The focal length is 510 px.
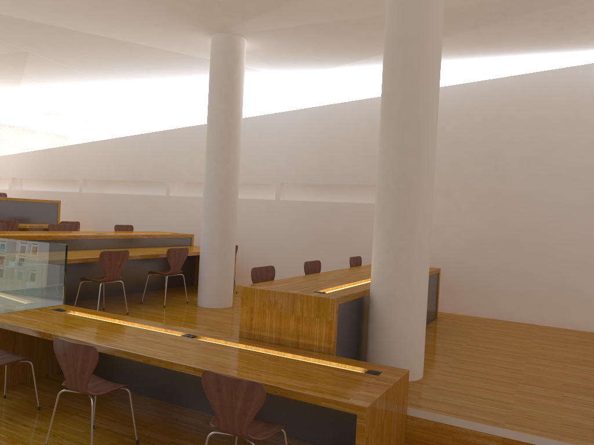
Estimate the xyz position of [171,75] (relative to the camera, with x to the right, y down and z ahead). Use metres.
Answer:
(-1.99, -2.34, 8.16)

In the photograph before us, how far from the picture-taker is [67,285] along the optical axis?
5931mm

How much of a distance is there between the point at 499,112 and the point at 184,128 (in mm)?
5028

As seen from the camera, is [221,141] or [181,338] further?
[221,141]

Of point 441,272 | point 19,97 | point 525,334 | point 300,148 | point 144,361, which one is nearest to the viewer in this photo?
point 144,361

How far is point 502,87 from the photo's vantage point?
6.40 meters

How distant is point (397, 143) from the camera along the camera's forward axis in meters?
3.69

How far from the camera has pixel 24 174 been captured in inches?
423

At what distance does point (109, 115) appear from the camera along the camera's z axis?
9769 millimetres

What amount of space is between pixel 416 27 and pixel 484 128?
3.22 meters

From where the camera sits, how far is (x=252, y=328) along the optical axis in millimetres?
3746

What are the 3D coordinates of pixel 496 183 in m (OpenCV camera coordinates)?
(2.49, -0.49, 6.41)

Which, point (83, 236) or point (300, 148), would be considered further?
point (300, 148)

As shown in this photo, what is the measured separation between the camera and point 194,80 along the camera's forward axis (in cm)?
835

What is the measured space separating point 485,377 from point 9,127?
11083 millimetres

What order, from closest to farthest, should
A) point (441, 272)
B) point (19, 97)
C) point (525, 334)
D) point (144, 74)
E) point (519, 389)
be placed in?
point (519, 389) < point (525, 334) < point (441, 272) < point (144, 74) < point (19, 97)

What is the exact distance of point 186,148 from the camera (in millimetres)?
8729

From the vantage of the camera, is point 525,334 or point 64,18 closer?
point 525,334

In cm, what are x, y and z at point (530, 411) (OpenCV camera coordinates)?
(146, 119, 322)

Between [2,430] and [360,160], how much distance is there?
530cm

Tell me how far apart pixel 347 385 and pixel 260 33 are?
4.50 metres

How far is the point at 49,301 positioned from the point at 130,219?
4879 millimetres

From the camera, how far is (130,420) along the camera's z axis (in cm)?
366
